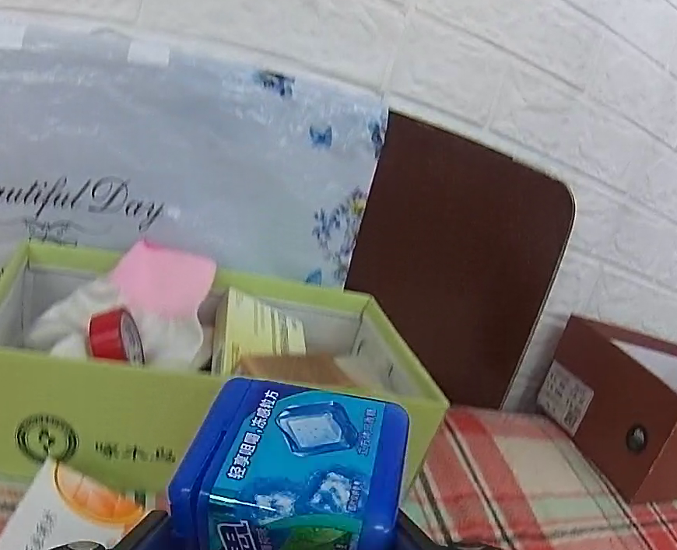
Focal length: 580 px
> Checking: how far is the tablecloth seen at <555, 521> from my camera right now? Use centimeters. Answer in a sentence.
The distance between the lens and the tablecloth seen at <555, 521> is 40.1 centimetres.
> Depth estimate for the blue gum container seen at <291, 515>, please. Use centimeters. Answer in a sentence.
The estimated depth of the blue gum container seen at <291, 515> from the camera is 12.0 centimetres.
> How far from the tablecloth seen at <555, 521> is the lime-green box seen at <97, 420>? Use centimeters. Answer in a sentence.
The lime-green box seen at <97, 420> and the tablecloth seen at <555, 521> are 34.4 centimetres apart.
> is the spot at <75, 204> more distant from the lens than the lime-green box seen at <97, 420>
True or false?
true
